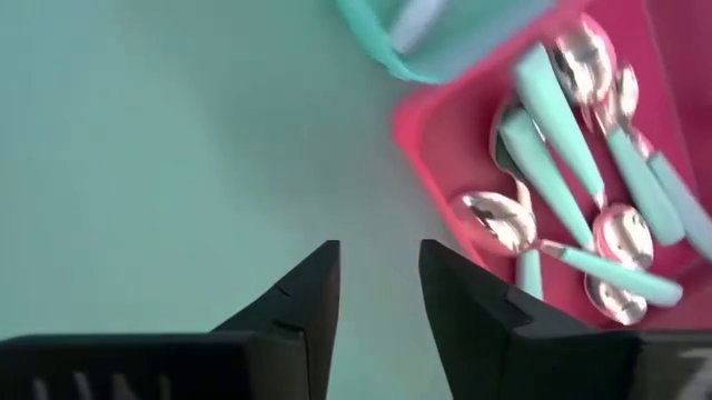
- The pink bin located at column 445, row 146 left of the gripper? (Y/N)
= N.
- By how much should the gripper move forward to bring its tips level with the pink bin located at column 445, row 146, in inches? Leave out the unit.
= 4.9
